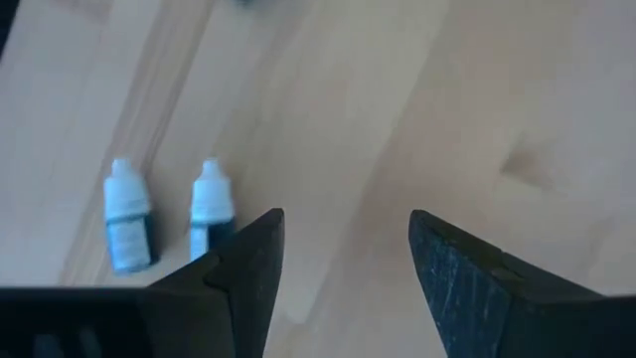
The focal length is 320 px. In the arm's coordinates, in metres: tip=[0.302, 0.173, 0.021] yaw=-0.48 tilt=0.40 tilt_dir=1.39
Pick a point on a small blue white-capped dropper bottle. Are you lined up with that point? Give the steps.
Small blue white-capped dropper bottle: pixel (213, 205)
Going straight down, the gripper lands at: (349, 223)
Offset right in the picture ≈ -0.055 m
Offset up in the picture ≈ 0.008 m
Picture right, in the arm's axes = (cos(yaw), sin(yaw)) = (cos(-0.48), sin(-0.48)) = (0.887, -0.462)
Picture up, in the arm's axes = (-sin(yaw), cos(yaw)) = (0.462, 0.887)
Move = offset right × picture right + offset up × picture up = -0.055 × (0.887, -0.462) + 0.008 × (0.462, 0.887) = (-0.045, 0.033) m
New position = tip + move = (0.302, 0.173) + (-0.045, 0.033) = (0.257, 0.206) m
Distance to move = √((-0.045)² + 0.033²) = 0.056 m
Lined up (within 0.02 m)? 0.056 ≥ 0.02, so no
